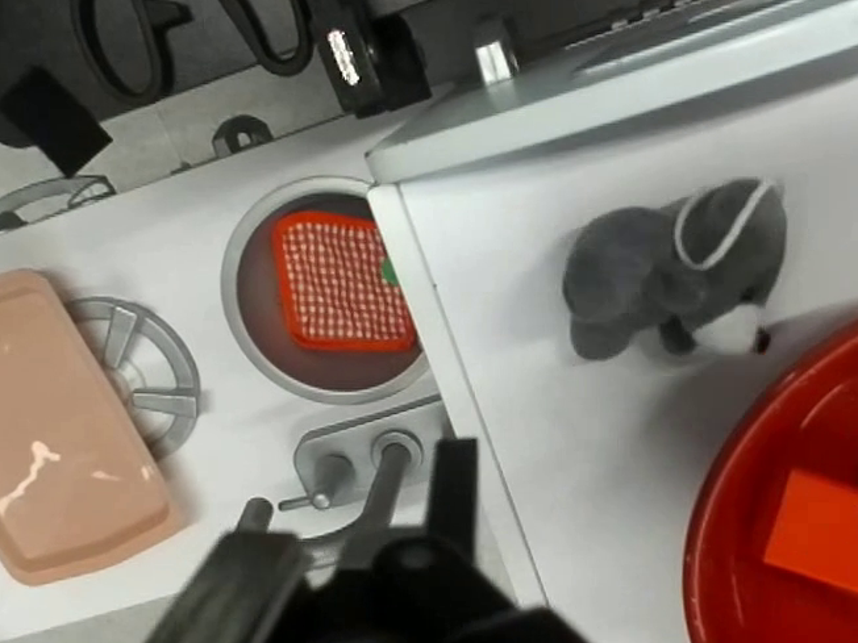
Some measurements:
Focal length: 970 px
Suppose the photo is turned upside down. Does the bear plush toy end up nearer the top than the orange block at [820, 548]? Answer: no
Imagine a barrier running down the right edge of the frame. Which would be nearer to it sideways, the orange block at [820, 548] or the bear plush toy? Answer: the orange block
Using top-left origin pixel coordinates, which of the orange block at [820, 548] or the bear plush toy has the minimum vertical coordinate? Answer: the bear plush toy
To avoid crossing, the arm entering from the image's right edge should take which object, the bear plush toy or the orange block at [820, 548]? Answer: the orange block
Should someone behind the camera, looking the same way, grab the red bowl at [791, 638] with their left or right hand to avoid reaching across their body? Answer: right
